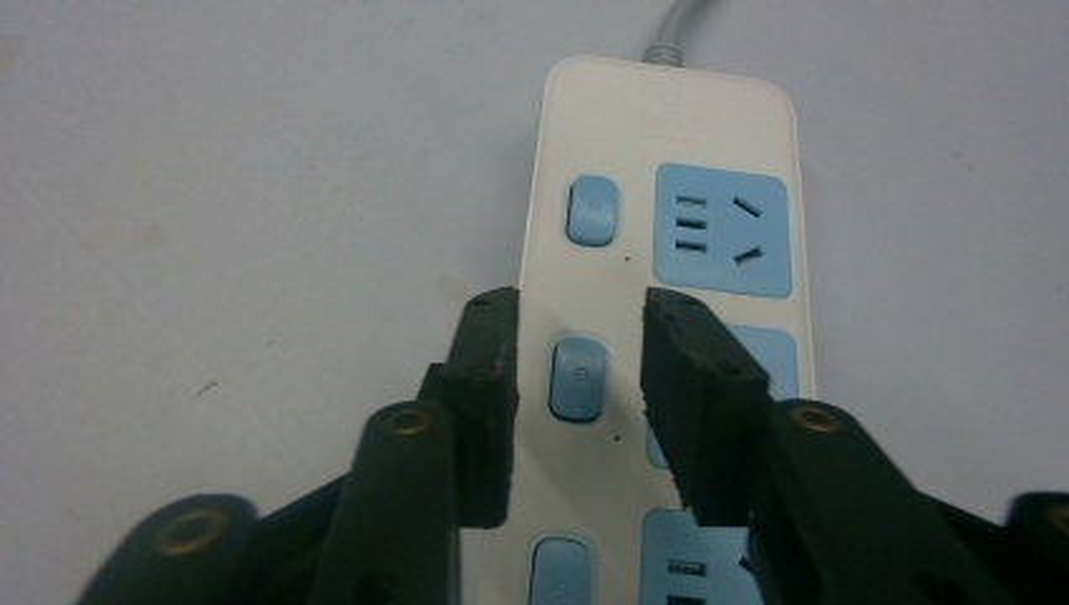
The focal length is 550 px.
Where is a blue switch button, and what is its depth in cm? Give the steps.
Pixel: (596, 195)
Edges: (568, 211), (616, 211)
Size in the image = 616 − 568 = 48 px
Physical size ≈ 1.2 cm
Depth = focal length × physical size ÷ size in the image = 550 × 1.2 ÷ 48 = 13.8 cm
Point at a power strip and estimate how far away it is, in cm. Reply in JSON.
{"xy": [666, 190], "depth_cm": 13.9}
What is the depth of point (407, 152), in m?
0.173
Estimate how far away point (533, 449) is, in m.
0.116
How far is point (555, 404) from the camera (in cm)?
11.8
